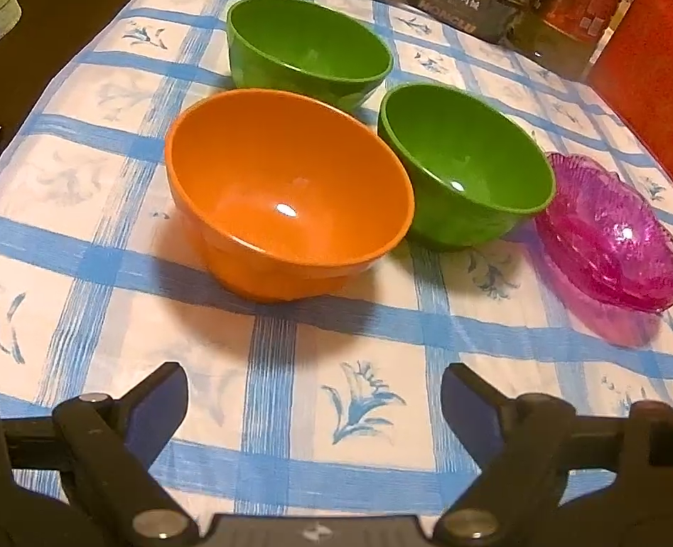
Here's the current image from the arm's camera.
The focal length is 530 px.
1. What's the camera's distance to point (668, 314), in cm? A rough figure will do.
About 46 cm.
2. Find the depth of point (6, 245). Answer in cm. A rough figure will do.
About 29 cm.
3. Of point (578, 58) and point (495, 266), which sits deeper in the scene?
Point (578, 58).
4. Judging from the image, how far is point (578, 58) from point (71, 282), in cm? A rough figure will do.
About 83 cm.
